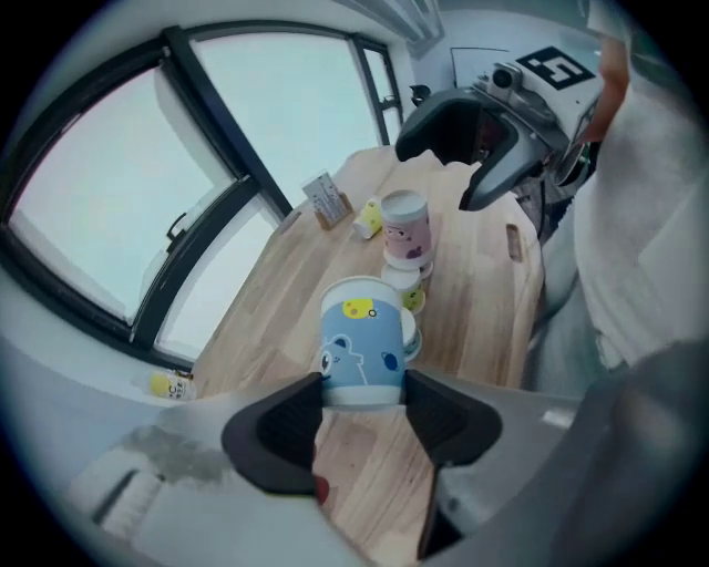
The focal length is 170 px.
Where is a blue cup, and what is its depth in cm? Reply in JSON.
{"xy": [363, 338], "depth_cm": 9.3}
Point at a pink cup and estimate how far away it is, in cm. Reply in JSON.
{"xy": [406, 226], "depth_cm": 17.4}
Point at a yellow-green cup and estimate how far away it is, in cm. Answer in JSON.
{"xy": [412, 294], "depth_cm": 22.4}
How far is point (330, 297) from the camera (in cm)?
11.0
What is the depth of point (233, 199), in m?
0.589
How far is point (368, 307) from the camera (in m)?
0.101
